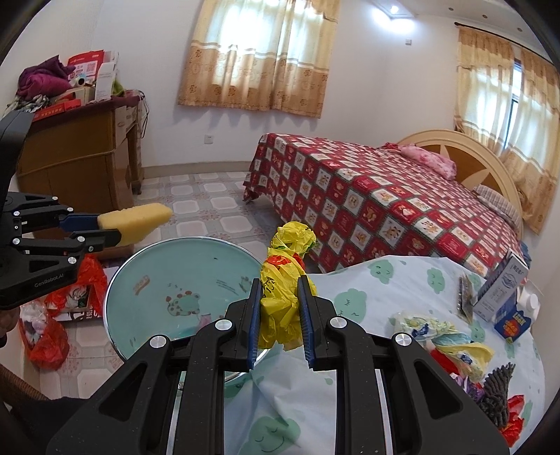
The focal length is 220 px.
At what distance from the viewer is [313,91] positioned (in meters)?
1.99

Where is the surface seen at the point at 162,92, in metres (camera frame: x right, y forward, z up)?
(-0.999, 1.408, 1.198)

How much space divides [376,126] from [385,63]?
1.02 metres

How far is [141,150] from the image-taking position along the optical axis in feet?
5.32

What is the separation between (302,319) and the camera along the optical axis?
9.0 cm

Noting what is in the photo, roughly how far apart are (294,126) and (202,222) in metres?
1.55

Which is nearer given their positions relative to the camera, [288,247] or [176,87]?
[288,247]

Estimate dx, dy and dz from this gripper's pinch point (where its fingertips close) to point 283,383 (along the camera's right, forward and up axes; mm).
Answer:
(4, 25, -97)

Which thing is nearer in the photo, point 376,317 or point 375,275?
point 376,317

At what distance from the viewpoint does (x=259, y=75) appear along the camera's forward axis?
1664mm

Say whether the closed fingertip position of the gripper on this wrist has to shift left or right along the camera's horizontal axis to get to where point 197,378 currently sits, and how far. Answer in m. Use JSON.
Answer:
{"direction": "left", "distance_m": 0.023}

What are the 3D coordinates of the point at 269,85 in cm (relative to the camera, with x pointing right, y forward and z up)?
(-7.0, 173.5, 138.4)

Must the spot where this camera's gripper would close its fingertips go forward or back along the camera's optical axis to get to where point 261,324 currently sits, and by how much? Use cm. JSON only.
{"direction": "back", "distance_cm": 2.8}

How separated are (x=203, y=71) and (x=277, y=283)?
200.8cm

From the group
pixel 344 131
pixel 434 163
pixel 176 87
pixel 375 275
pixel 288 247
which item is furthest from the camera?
pixel 344 131

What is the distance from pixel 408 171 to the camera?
1.22m

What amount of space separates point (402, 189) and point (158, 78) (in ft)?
6.50

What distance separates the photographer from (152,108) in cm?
144.8

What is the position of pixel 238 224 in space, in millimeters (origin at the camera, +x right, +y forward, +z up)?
(-252, 1418, 35)

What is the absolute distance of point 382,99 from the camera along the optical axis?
7.721 feet

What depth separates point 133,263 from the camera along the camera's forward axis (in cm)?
24.7

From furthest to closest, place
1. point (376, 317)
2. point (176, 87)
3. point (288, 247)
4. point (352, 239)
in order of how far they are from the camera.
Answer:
point (176, 87) > point (352, 239) > point (376, 317) > point (288, 247)

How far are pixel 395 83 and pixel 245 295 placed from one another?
3.19 m

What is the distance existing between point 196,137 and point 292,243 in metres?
2.04

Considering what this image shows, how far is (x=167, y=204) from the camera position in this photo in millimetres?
1470

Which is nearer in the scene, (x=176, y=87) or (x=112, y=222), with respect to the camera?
(x=112, y=222)

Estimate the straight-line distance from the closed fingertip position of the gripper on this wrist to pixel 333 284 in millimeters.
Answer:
179
